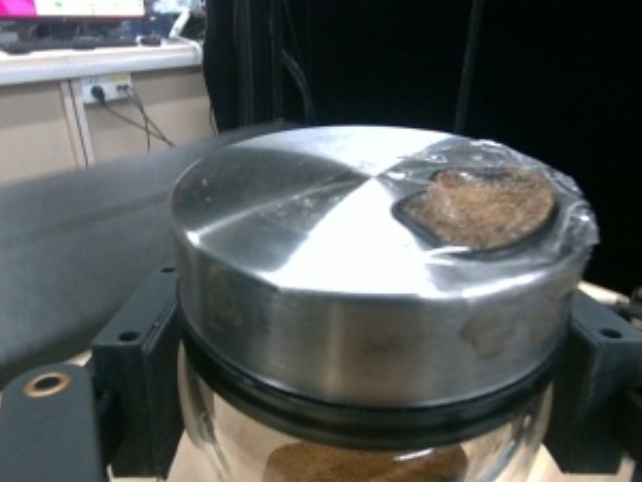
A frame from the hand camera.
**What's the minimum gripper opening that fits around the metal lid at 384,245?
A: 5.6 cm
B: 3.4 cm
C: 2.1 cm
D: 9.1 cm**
A

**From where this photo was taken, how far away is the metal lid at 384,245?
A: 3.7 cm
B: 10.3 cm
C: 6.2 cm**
C

